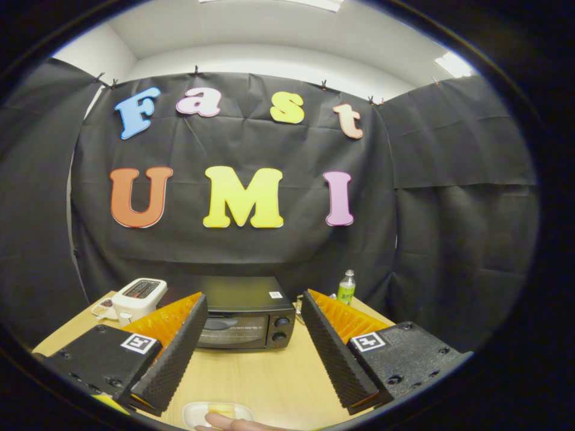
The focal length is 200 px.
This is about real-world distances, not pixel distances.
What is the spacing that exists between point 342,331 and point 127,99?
1.381 meters

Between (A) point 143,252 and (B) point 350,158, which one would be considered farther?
(B) point 350,158

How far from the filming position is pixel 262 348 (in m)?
0.396

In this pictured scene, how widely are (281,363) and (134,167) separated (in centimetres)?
104.1

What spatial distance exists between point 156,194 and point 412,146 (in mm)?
1416

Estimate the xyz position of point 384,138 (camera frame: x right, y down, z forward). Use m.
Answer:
(0.689, -0.599, 1.133)

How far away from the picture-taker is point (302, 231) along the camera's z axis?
0.877 m

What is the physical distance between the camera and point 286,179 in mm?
932

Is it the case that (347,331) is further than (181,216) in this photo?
No

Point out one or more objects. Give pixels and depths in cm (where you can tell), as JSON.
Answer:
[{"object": "small pale plate", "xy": [195, 413]}, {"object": "clear bottle", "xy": [345, 287]}, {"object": "toaster oven", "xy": [245, 314], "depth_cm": 36.4}, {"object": "small dish", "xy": [102, 309], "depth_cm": 37.7}, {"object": "table", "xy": [256, 371]}, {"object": "white toaster", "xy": [139, 298], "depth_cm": 36.6}]

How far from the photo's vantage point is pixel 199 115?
32.28 inches

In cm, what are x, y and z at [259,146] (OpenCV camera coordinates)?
(-12.7, -39.1, 91.4)

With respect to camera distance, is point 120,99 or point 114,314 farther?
point 120,99

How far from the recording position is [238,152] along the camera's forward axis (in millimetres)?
879

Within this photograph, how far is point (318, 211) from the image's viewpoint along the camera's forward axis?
3.019 feet

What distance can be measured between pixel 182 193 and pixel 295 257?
23.22 inches

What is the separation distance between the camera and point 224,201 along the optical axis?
32.02 inches

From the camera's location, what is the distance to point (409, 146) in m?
0.976
